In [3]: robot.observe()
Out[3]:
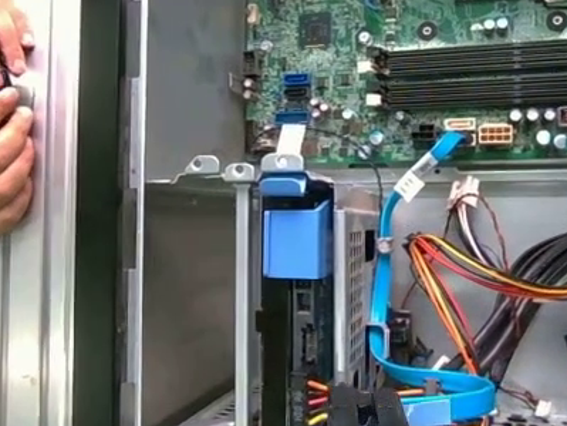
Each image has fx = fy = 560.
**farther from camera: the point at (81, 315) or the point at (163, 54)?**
I think the point at (163, 54).

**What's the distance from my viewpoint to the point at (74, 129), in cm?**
44.6 centimeters from the camera.

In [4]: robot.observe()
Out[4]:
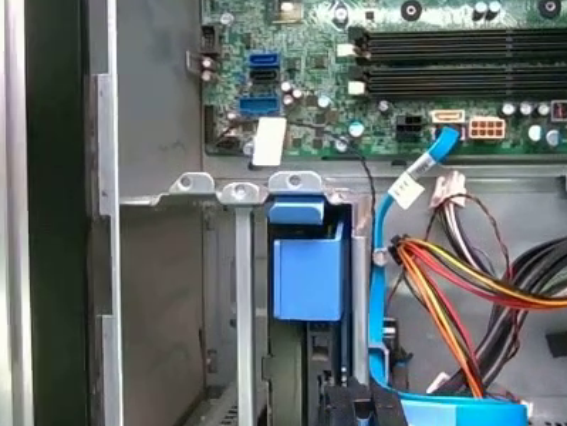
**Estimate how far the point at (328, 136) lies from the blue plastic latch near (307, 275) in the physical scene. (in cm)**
About 15.2 centimeters apart.

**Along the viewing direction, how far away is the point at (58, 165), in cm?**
The depth is 17.9 centimeters.

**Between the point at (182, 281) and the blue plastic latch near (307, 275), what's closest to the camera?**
The blue plastic latch near (307, 275) is closer to the camera.

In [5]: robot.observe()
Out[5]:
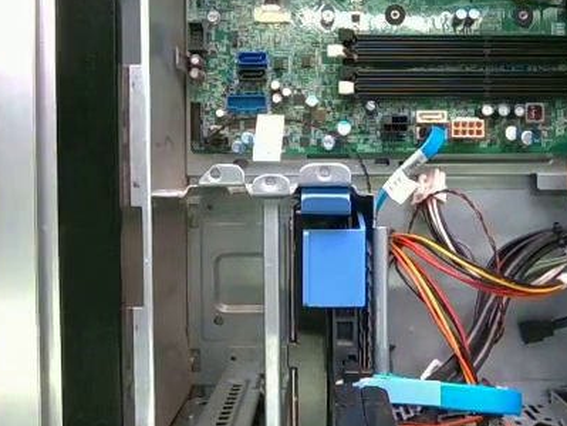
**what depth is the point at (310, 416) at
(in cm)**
19.7 centimeters, roughly.

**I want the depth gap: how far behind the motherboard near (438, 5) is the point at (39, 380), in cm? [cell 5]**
About 4.8 centimeters.

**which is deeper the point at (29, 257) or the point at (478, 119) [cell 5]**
I think the point at (29, 257).

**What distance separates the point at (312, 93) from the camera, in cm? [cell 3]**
Somewhere near 36.2 centimeters.

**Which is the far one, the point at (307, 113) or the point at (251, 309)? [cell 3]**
The point at (307, 113) is further.

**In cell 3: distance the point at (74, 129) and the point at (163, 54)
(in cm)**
Roughly 18.4 centimeters.

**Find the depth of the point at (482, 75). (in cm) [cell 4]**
Depth: 29.5 centimeters.

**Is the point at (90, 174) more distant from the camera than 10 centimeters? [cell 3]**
yes

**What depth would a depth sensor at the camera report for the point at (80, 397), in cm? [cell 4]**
About 18.2 centimeters.

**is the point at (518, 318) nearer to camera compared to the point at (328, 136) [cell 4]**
yes

